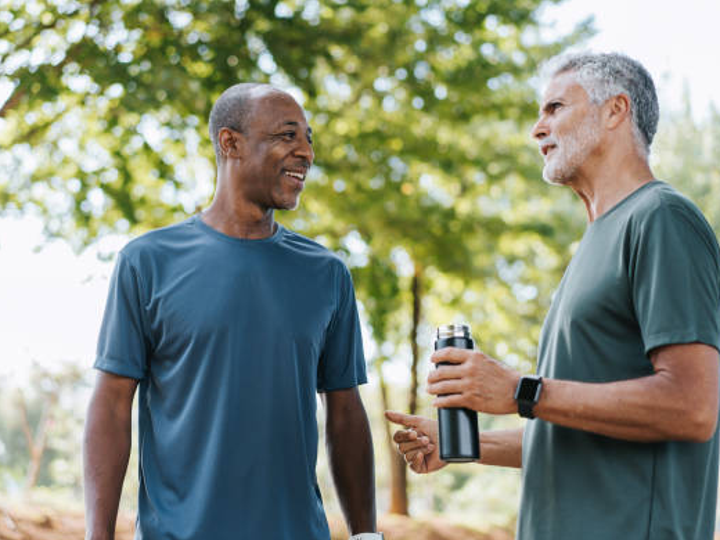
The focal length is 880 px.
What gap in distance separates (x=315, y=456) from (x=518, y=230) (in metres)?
8.15

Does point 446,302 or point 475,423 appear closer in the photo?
point 475,423

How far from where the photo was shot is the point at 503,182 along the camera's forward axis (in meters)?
12.9

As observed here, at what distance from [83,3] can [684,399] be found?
7490 mm

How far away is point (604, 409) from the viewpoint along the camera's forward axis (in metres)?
2.15

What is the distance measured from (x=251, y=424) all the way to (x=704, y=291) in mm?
1453

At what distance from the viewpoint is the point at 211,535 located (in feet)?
8.98

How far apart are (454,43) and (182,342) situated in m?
7.25

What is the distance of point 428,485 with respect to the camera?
4179 cm

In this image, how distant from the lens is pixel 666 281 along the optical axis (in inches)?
84.2

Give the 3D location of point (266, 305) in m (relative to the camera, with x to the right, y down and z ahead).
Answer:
(-0.32, 0.12, 2.99)

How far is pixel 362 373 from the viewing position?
3.37 meters

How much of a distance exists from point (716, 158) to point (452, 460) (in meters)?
17.6

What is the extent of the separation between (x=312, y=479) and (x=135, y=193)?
326 inches

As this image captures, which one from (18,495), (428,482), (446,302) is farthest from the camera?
(428,482)

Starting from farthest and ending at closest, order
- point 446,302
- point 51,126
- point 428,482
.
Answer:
point 428,482, point 446,302, point 51,126

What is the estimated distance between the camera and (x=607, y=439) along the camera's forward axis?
2301mm

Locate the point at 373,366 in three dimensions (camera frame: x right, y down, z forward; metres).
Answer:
(0.22, 1.62, 14.87)

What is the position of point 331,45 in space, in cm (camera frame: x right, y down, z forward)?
(-27, -212, 835)

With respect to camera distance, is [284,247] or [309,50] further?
[309,50]

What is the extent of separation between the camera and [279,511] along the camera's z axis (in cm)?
283

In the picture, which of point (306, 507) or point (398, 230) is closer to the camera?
point (306, 507)

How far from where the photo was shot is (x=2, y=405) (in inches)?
1945
